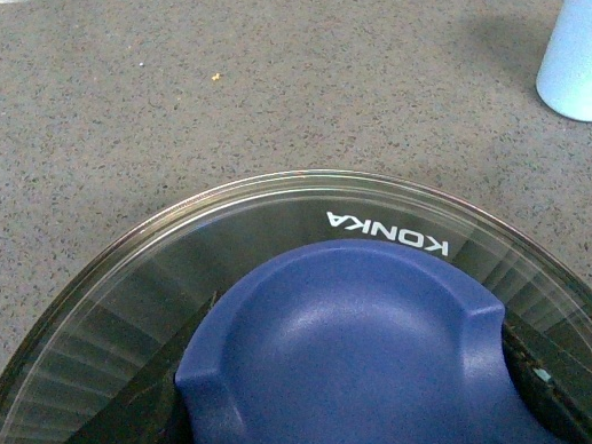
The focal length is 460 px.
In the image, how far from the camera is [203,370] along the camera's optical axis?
0.070 m

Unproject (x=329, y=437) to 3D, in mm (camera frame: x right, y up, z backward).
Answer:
(5, -34, -73)

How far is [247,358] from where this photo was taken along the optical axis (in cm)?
7.7

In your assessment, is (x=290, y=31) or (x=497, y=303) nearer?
(x=497, y=303)

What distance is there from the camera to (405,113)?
0.959ft

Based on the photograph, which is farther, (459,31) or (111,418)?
(459,31)

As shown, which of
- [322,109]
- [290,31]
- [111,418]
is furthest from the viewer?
[290,31]

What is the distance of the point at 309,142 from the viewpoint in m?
0.277

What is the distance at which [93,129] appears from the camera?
0.929 ft

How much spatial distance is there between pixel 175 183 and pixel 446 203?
163 mm

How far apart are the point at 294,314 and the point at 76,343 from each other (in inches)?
2.88

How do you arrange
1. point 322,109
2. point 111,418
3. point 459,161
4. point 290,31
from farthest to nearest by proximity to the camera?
point 290,31 > point 322,109 > point 459,161 > point 111,418

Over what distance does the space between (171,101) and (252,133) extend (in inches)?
2.44

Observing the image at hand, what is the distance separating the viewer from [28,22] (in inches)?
13.87

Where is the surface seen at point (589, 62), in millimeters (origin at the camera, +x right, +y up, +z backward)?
(168, 92, -255)

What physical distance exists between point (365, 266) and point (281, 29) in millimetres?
306

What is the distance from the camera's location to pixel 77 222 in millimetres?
243

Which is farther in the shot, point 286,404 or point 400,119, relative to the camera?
point 400,119

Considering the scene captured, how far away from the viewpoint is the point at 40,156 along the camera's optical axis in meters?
0.271

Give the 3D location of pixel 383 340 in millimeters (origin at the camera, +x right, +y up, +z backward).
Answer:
(15, -21, -80)

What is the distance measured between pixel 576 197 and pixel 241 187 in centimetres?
20.9

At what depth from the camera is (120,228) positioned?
0.241 meters

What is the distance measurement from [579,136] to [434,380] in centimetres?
27.3
